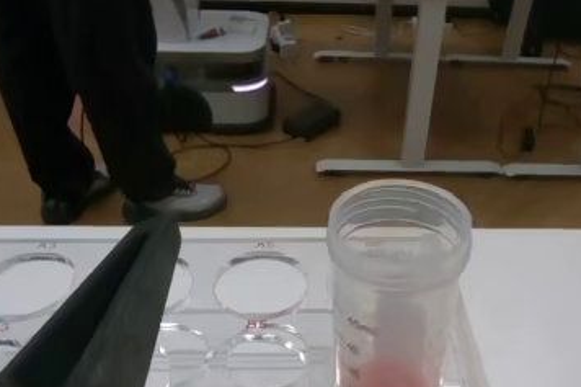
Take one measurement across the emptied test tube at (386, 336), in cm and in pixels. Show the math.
Actual size ~ 2.5 cm
Edges: (335, 336), (447, 336)
Size in pixels = 447 - 335 = 112 px
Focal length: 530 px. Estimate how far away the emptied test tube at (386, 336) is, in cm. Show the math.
Depth = focal length * actual size / size in pixels = 530 * 2.5 / 112 = 11.8 cm
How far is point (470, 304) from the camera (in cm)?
25.6
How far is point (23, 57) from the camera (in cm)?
111.8
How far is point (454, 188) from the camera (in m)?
1.619
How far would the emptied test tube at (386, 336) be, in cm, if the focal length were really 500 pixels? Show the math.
Depth = focal length * actual size / size in pixels = 500 * 2.5 / 112 = 11.2 cm
